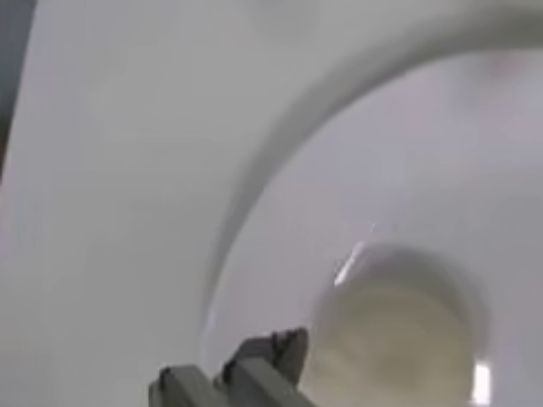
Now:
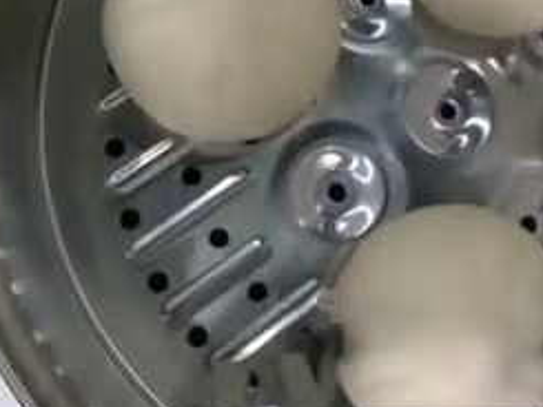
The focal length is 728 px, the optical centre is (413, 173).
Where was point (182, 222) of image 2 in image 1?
out of view
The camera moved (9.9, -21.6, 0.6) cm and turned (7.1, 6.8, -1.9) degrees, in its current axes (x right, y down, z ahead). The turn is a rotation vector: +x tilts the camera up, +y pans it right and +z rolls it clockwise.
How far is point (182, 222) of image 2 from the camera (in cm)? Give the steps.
Match in image 1: out of view, so can't triangulate
Depth by eye ≈ 24.8 cm
